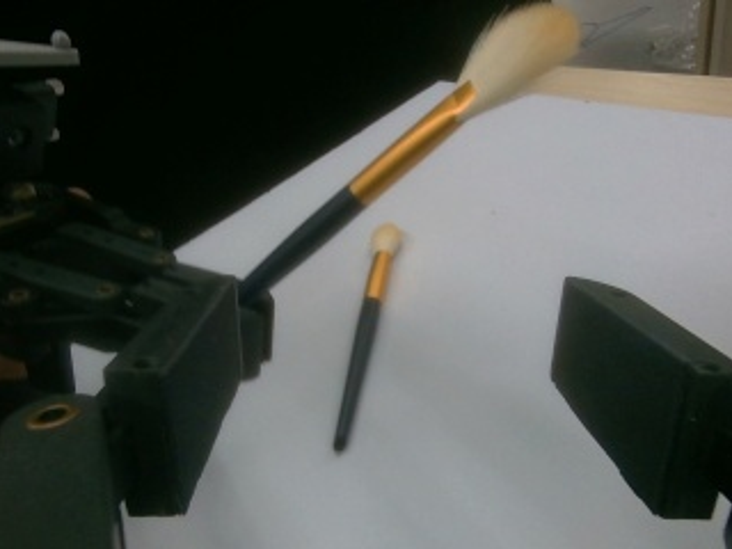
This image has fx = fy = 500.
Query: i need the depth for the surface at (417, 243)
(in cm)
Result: Approx. 36.6 cm.
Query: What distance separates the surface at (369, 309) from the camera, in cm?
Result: Approx. 31.5 cm.
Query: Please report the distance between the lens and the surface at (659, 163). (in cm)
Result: Approx. 34.5 cm.
